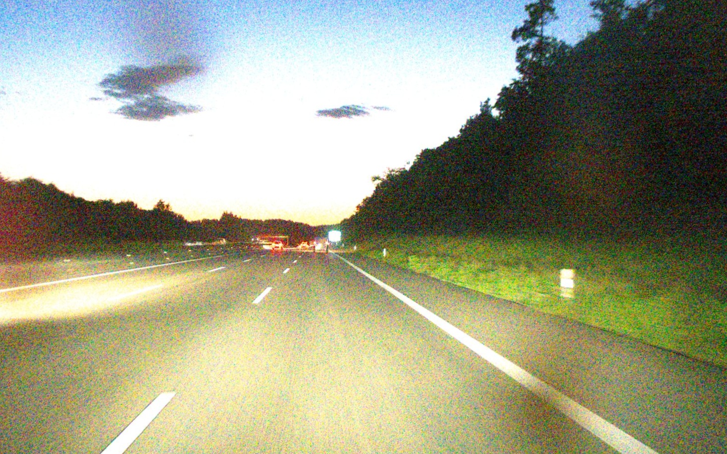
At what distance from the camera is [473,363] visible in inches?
408

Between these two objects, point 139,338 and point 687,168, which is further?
point 687,168

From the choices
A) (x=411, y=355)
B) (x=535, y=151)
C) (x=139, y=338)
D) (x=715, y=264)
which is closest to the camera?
(x=411, y=355)

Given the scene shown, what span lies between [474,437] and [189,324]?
889 cm

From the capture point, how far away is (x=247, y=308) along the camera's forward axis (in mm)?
17786

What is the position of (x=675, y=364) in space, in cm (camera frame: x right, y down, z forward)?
(410, 173, 1067)

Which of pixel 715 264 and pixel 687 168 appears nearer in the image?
pixel 715 264

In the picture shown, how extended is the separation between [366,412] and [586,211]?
109 feet

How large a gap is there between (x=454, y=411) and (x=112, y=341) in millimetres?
6211

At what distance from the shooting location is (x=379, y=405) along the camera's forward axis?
7529mm

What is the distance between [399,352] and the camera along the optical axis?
36.4 ft

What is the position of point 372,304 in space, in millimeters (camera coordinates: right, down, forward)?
(213, 1796, 19510)

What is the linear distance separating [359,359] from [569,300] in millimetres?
9210

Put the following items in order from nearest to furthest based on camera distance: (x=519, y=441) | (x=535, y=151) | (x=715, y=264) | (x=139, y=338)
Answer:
1. (x=519, y=441)
2. (x=139, y=338)
3. (x=715, y=264)
4. (x=535, y=151)

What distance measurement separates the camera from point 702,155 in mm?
25224

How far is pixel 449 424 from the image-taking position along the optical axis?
6.79 meters

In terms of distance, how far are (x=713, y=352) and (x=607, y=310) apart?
457 cm

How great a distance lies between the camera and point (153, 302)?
18.5m

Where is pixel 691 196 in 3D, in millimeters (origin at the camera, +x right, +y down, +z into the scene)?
(11311, -1014, 28033)

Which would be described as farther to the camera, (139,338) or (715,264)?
(715,264)

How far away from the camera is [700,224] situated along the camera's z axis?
2360 cm

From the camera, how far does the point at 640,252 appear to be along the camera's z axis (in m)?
26.0

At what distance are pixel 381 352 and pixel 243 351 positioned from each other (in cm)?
190
